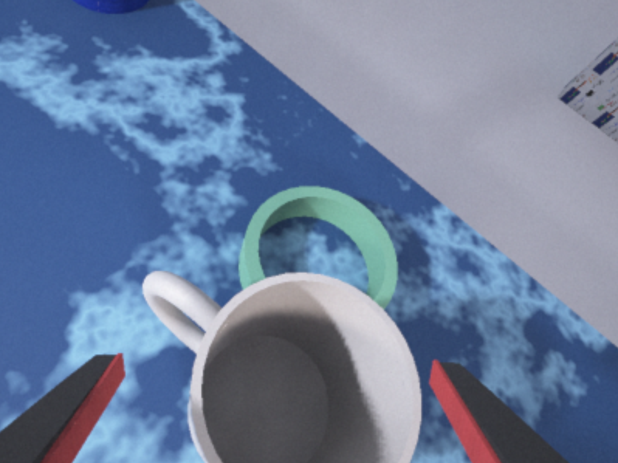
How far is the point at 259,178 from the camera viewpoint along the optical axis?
262mm

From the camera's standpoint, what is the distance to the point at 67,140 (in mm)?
234

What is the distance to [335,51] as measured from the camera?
1.714 meters

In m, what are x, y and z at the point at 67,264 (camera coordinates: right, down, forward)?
(-0.131, 0.017, 0.200)

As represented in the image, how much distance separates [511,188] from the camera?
162.1 centimetres

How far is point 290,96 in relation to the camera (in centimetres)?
30.7

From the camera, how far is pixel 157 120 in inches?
10.26

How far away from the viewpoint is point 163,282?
13.7 cm

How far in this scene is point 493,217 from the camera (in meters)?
1.513

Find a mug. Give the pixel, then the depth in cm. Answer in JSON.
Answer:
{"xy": [296, 394], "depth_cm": 20.0}
